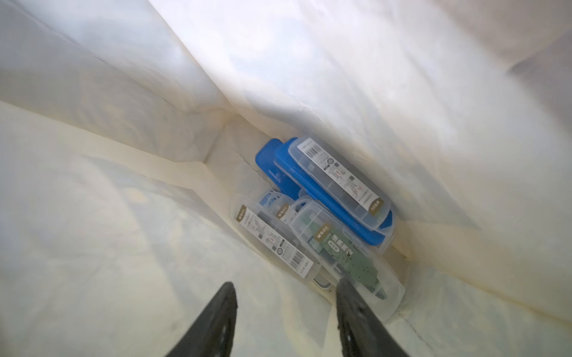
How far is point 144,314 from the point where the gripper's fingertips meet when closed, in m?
0.076

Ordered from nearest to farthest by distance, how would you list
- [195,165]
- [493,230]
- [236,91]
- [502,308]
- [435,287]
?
[493,230], [502,308], [435,287], [236,91], [195,165]

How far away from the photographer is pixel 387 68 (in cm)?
9.1

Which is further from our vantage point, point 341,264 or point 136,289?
point 341,264

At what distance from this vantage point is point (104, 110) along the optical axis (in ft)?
0.632

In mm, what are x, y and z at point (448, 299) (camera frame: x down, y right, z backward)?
(95, 137, -167)

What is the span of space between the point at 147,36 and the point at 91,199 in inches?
5.38

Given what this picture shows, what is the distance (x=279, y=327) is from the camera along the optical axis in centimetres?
15.6

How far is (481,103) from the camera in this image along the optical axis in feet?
0.210

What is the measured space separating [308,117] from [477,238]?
6.75 inches

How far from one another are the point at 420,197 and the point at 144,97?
284 millimetres

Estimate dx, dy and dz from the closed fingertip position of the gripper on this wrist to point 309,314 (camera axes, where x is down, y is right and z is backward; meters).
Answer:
(0.070, 0.022, -0.094)

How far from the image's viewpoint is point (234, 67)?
7.63 inches

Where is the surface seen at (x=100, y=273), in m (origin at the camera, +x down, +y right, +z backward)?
(0.046, -0.095, -0.102)

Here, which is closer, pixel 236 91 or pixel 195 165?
pixel 236 91

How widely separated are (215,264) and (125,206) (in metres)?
0.072

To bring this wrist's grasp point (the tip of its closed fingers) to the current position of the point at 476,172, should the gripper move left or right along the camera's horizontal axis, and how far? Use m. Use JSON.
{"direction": "right", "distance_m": 0.076}

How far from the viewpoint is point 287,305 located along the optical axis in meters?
0.177

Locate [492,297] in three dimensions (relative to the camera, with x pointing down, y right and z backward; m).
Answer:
(0.073, 0.136, -0.131)

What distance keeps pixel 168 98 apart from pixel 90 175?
0.145 m

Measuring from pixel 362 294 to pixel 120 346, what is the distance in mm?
203

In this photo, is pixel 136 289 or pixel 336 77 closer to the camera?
pixel 136 289

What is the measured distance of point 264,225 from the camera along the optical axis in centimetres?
25.0

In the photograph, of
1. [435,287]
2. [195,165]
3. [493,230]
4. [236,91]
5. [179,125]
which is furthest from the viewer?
[195,165]

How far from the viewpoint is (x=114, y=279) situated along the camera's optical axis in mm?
105

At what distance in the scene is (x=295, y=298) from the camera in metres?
0.190

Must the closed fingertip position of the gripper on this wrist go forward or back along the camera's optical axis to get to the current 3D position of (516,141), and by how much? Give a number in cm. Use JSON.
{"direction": "back", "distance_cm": 3.4}
